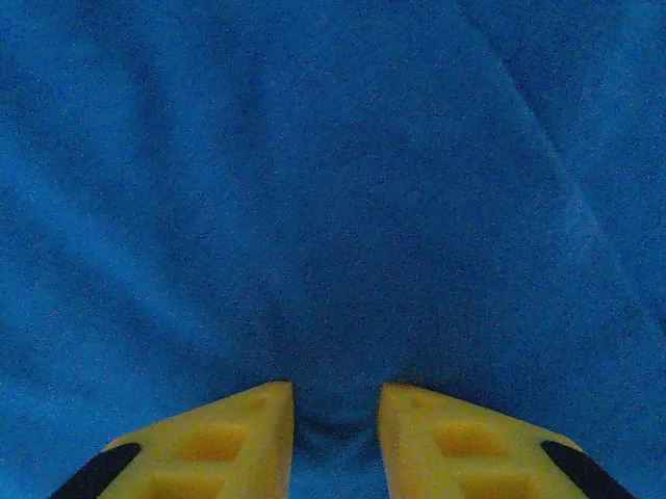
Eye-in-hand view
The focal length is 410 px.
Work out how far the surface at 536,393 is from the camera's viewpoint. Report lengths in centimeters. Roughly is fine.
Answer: Its depth is about 8 cm.
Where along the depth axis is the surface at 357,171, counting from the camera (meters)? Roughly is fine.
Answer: Depth: 0.07 m.
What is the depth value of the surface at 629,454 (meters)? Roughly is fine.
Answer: It's roughly 0.09 m from the lens.
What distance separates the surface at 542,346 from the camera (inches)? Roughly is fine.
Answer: 3 in, roughly.
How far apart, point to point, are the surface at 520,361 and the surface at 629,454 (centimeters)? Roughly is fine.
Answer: About 4 cm apart.
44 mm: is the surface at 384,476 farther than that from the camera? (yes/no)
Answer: yes
